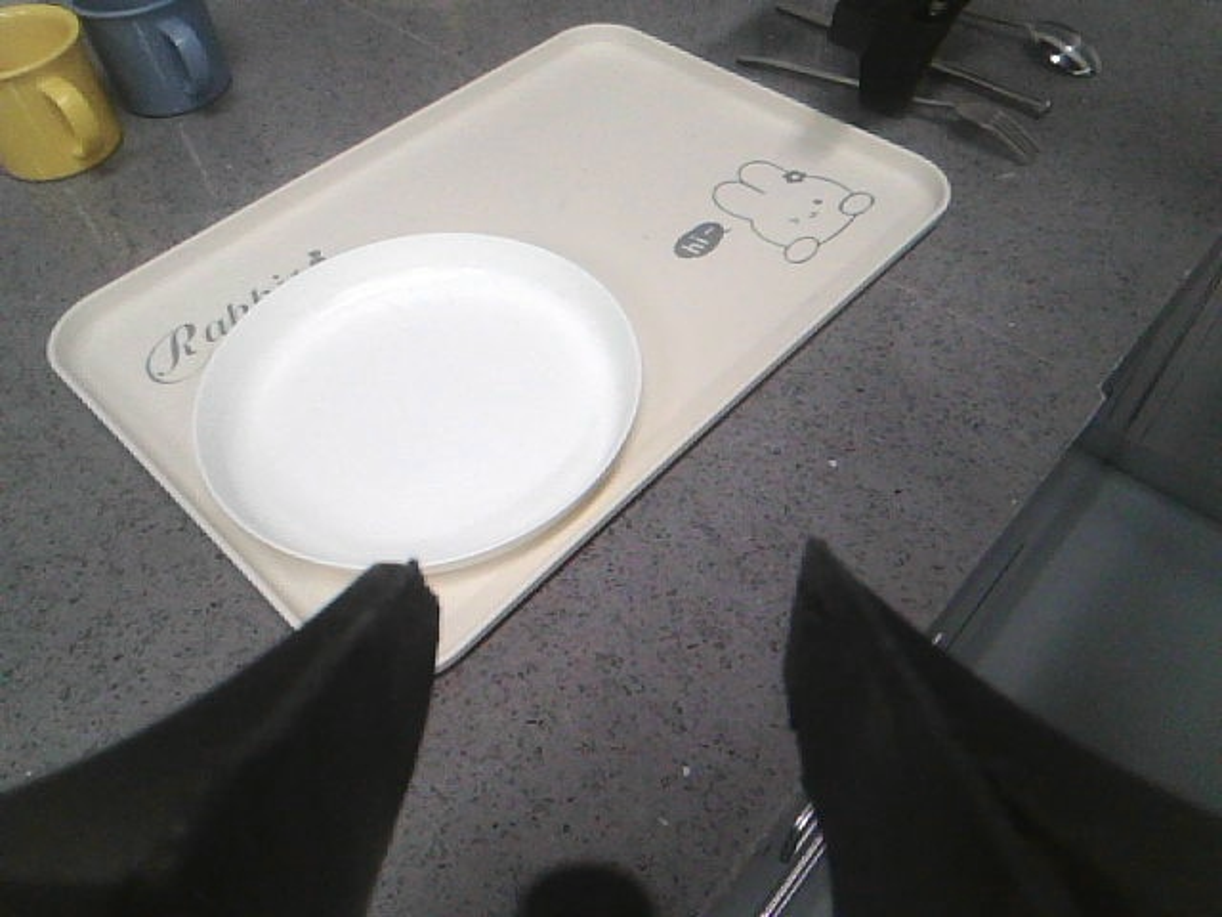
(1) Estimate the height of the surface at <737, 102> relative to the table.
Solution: roughly 0 centimeters
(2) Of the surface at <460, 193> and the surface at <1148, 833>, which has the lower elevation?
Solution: the surface at <460, 193>
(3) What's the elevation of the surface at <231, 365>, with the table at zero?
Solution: roughly 2 centimeters
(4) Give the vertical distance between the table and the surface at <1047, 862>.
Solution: roughly 24 centimeters
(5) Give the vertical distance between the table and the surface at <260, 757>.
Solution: roughly 23 centimeters
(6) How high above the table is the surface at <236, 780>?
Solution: roughly 24 centimeters
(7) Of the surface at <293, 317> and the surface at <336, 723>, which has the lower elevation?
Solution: the surface at <293, 317>
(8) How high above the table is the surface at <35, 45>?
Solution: roughly 5 centimeters
